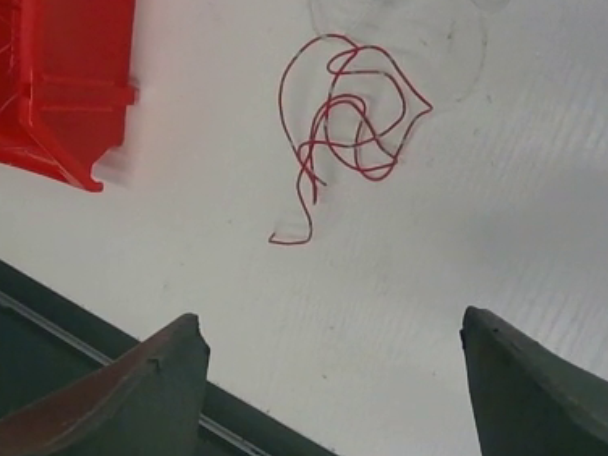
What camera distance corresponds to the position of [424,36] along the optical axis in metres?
0.300

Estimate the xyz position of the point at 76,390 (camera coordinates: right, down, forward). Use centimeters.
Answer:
(-3.5, 2.5, 9.8)

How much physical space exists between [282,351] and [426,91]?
16.5 centimetres

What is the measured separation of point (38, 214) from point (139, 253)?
92 millimetres

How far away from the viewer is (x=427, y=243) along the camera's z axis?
31.2 centimetres

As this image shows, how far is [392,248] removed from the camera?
0.322 metres

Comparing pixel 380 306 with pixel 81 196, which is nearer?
pixel 380 306

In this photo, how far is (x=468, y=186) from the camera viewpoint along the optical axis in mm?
299

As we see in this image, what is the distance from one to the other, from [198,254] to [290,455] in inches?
5.17

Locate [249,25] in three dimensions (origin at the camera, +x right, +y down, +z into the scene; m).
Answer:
(-0.029, -0.109, 0.344)

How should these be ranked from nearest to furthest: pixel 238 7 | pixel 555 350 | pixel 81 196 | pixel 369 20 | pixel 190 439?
1. pixel 190 439
2. pixel 555 350
3. pixel 369 20
4. pixel 238 7
5. pixel 81 196

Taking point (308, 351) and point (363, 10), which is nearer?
point (363, 10)

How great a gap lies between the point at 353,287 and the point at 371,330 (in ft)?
0.082

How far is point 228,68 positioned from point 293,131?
0.053 meters

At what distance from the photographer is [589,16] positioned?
0.265 m

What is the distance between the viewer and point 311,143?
0.334m

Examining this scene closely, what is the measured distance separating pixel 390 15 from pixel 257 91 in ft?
0.273

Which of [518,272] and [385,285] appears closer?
[518,272]

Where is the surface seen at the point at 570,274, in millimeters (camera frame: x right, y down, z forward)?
(122, 21, 281)

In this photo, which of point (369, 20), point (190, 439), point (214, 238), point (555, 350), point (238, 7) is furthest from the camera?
point (214, 238)

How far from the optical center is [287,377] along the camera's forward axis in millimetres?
363

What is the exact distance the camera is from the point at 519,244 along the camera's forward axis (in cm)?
29.1

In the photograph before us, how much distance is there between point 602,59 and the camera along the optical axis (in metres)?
0.264
